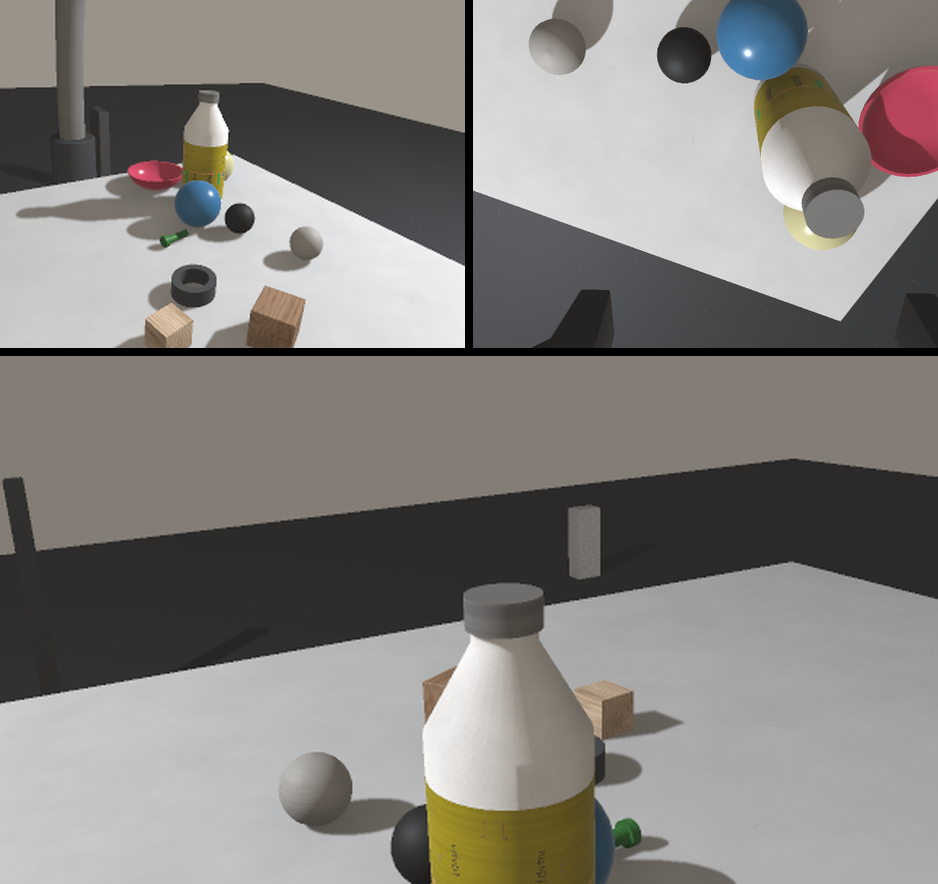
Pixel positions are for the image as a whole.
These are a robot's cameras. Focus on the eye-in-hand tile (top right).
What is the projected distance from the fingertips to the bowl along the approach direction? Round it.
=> About 31 cm, forward only.
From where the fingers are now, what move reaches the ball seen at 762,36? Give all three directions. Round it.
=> 3 cm to the right, 1 cm up and 25 cm forward to get there.
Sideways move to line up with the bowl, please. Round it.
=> Best guess: 16 cm to the right.
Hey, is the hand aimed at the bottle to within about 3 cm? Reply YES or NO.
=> NO
